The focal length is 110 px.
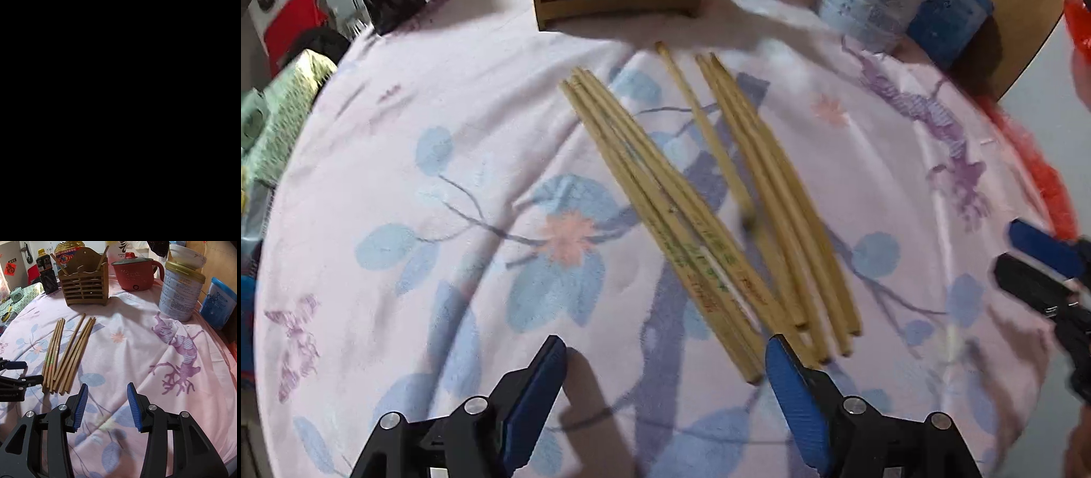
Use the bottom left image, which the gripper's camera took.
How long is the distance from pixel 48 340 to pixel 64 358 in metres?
0.086

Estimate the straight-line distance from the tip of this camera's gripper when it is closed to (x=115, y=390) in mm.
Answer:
58

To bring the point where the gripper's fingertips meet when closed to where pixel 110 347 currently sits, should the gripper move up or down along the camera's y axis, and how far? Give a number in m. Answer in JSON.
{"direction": "up", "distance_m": 0.059}

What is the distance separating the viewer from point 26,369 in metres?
0.192

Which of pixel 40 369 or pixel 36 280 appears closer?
pixel 40 369

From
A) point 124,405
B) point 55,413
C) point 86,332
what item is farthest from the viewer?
point 86,332

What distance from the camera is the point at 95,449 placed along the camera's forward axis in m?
0.127

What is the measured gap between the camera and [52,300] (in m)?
0.367

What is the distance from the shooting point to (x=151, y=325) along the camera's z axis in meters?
0.281

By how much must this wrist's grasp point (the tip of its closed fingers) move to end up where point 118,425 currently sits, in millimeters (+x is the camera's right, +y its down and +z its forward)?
(13, 66, 23)

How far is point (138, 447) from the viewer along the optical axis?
13.2 cm

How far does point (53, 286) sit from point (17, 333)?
0.315 m

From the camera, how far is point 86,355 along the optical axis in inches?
8.75

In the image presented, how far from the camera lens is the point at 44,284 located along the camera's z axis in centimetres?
37.2

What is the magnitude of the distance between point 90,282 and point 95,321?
124 millimetres

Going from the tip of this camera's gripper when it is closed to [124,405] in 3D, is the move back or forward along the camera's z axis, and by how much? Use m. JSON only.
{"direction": "forward", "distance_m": 0.042}

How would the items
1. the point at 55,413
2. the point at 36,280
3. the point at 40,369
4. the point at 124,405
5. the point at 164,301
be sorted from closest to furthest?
1. the point at 55,413
2. the point at 124,405
3. the point at 40,369
4. the point at 164,301
5. the point at 36,280

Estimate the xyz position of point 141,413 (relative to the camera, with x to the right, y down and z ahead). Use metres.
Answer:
(0.016, 0.036, 0.068)

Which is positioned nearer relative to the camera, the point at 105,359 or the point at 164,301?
the point at 105,359

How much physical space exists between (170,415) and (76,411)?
6.9 cm

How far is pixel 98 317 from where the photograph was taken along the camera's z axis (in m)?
0.292

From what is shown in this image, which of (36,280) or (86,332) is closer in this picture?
(86,332)

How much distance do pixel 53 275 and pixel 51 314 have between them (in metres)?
0.284

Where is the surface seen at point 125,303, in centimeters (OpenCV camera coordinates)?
(2.5, -17.9, 33.2)

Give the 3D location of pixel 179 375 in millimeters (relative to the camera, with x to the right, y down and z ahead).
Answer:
(123, 31, 200)

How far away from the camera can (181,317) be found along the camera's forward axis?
29.2 cm

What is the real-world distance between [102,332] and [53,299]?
0.330 meters
